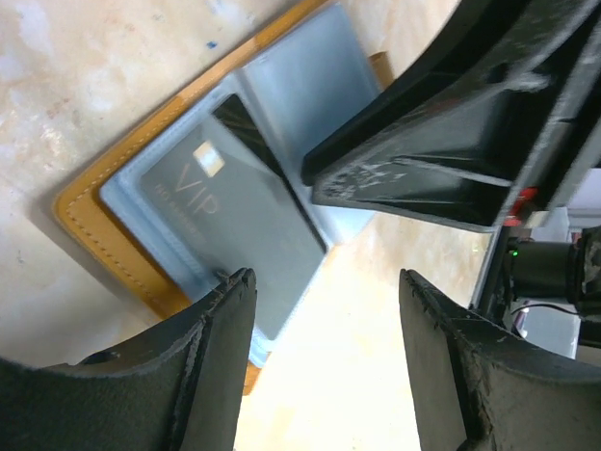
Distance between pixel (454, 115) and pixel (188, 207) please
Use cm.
roughly 9.8 cm

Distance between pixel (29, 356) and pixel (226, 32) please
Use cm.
roughly 12.8 cm

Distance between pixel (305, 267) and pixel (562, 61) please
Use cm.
roughly 12.7 cm

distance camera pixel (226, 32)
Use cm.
Looks like 16.3 cm.

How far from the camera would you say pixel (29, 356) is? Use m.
Somewhere near 0.118 m.

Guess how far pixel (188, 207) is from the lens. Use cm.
Pixel (188, 207) sits about 14.5 cm away.

